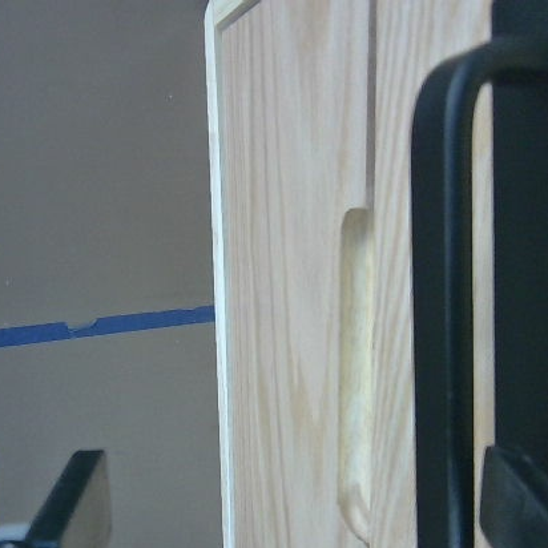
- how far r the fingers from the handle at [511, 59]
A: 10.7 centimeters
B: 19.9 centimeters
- A
